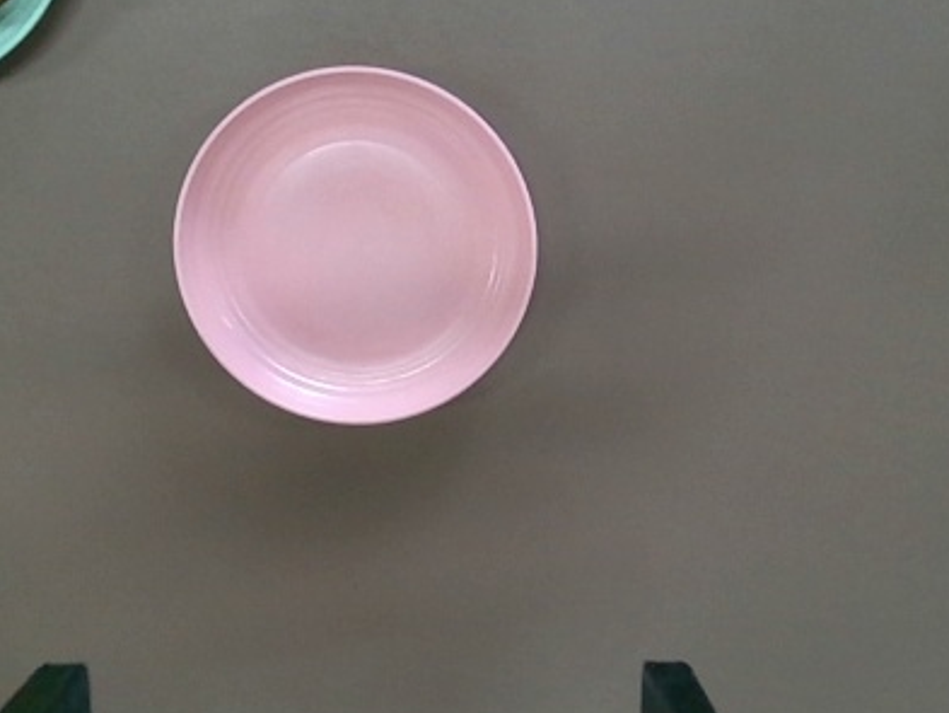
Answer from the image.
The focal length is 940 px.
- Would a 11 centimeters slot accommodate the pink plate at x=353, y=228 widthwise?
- No.
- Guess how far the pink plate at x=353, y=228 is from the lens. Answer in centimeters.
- 53.1 centimeters.
